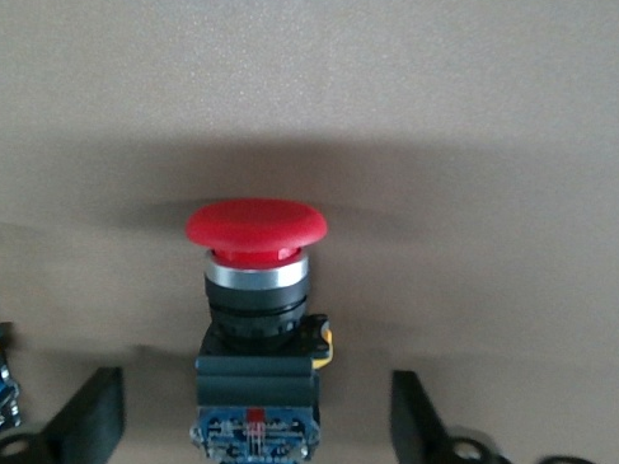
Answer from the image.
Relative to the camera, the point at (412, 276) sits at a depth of 162mm.
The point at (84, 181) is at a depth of 153mm.
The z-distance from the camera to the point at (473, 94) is 148mm.
